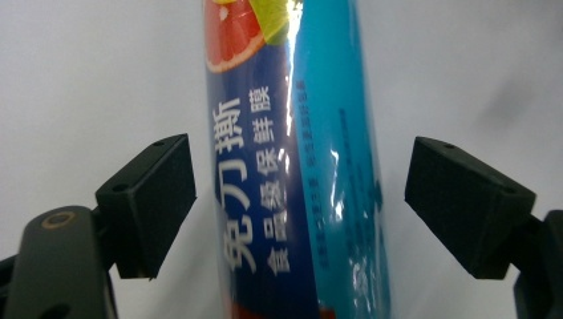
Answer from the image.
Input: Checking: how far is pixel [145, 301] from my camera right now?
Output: Approx. 4.9 inches
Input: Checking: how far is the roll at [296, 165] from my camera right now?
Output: Approx. 3.0 inches
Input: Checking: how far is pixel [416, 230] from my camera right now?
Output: Approx. 5.2 inches
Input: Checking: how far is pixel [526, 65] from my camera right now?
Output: Approx. 5.7 inches
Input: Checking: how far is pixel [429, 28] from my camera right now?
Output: Approx. 5.7 inches
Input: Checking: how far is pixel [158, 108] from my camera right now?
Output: Approx. 5.2 inches
